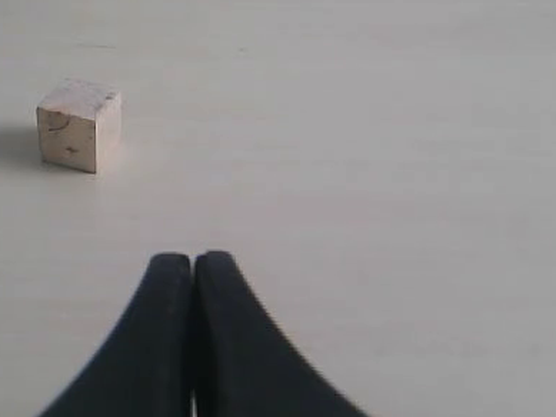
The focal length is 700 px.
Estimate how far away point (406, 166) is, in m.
0.452
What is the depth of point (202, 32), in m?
0.601
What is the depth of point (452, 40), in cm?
60.3
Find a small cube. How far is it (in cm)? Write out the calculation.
Position in the image: (79, 116)
Edges: (79, 80), (79, 169)
Apparent size = 169 - 80 = 89 px
True size ≈ 5.6 cm
Depth = focal length × true size / apparent size = 700 × 5.6 / 89 = 44.0 cm
